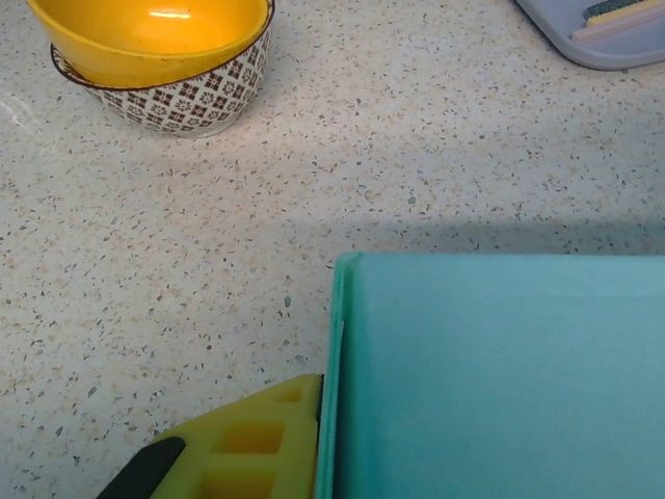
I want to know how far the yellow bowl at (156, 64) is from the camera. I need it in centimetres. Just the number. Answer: 17.6
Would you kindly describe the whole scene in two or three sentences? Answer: The view looks down on a pale speckled surface, with a smooth teal object filling the lower right and a yellow and black gripper finger against its left edge. At the upper left, a yellow bowl sits inside a white bowl with a brown pattern. Part of a grey tray holding some thin strips shows in the upper right corner.
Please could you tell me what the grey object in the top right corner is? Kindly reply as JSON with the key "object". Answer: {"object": "tray"}
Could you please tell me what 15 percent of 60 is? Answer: 15 percent of 60 is 9.
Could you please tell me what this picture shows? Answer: A yellow gripper finger is beside a large teal, flat-faced object on a speckled surface, with two stacked bowls and part of a grey tray farther back.
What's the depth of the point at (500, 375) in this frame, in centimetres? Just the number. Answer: 13.4
